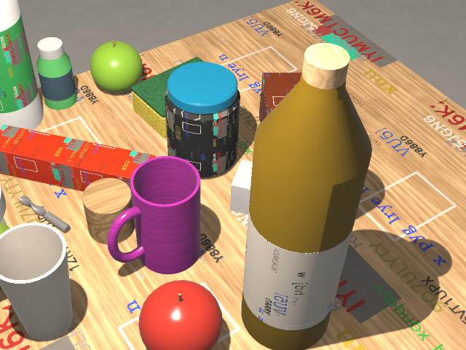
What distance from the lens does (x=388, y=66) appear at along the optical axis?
0.952 metres

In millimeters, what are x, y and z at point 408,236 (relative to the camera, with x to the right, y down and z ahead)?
(196, 68, 733)

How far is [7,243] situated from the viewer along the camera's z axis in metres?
0.584

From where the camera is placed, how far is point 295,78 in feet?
2.656

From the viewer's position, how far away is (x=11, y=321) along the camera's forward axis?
643mm

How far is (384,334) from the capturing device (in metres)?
0.646

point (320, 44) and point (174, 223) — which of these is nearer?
point (320, 44)

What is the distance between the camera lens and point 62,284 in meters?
0.579

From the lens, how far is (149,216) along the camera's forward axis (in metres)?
0.625

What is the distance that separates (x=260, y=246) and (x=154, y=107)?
0.329 metres

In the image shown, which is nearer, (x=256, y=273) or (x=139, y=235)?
(x=256, y=273)

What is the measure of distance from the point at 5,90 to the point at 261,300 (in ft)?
1.331

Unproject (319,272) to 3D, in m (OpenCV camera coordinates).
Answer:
(0.071, 0.080, 0.540)

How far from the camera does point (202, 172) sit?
771 mm

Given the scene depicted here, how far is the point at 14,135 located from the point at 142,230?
0.740 ft

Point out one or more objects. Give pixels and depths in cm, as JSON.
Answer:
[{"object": "jar", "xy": [203, 117], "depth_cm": 71.4}, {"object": "cylinder", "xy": [106, 208], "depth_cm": 67.9}]

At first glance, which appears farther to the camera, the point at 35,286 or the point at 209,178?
the point at 209,178

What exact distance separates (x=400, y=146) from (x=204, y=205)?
0.269 m
